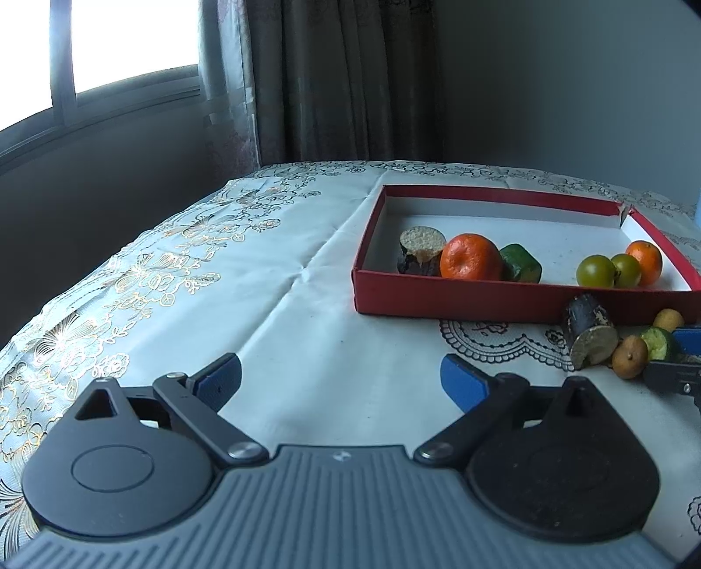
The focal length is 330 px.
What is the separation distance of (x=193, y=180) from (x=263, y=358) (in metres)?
0.72

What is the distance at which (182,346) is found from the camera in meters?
0.20

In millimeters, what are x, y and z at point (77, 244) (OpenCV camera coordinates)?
(-632, -81, 588)

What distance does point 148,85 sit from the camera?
58.8cm

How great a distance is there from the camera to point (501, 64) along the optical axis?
89.2 cm

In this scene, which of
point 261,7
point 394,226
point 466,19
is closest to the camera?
point 394,226

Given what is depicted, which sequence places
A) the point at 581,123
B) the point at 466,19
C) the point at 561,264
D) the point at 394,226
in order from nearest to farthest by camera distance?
the point at 561,264, the point at 394,226, the point at 581,123, the point at 466,19

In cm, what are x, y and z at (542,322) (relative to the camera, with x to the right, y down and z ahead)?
(13.5, 3.0, 18.8)

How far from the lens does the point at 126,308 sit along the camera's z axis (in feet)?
0.81

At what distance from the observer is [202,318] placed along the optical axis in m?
0.23

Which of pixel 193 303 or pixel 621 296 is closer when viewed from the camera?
pixel 621 296

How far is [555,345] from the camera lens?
0.17m

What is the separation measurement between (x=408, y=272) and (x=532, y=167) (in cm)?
108.3

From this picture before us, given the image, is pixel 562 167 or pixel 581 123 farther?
pixel 562 167

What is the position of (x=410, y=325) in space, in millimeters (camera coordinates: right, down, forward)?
(45, 31, 207)

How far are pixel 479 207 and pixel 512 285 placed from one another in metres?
0.18

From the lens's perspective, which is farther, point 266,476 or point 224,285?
point 224,285

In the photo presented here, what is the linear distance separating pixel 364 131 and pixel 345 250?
0.70 meters

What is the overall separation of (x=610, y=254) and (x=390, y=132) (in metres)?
0.81

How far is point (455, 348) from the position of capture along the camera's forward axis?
0.608 ft

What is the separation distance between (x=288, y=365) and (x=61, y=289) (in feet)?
2.51

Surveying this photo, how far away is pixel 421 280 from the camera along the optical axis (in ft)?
0.63

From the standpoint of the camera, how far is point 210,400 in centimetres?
10.9
